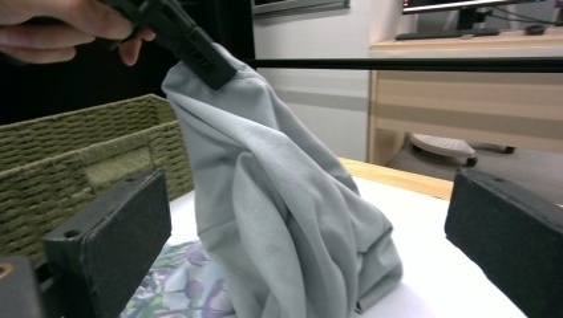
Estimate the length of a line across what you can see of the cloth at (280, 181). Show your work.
Physical size ≈ 13.3 cm
Opposite edges: (197, 221), (335, 156)
Size in the image = √((335 - 197)² + (221 - 156)²) = 153 px
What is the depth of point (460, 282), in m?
0.263
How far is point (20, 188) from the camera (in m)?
0.304
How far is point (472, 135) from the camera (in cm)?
122.9
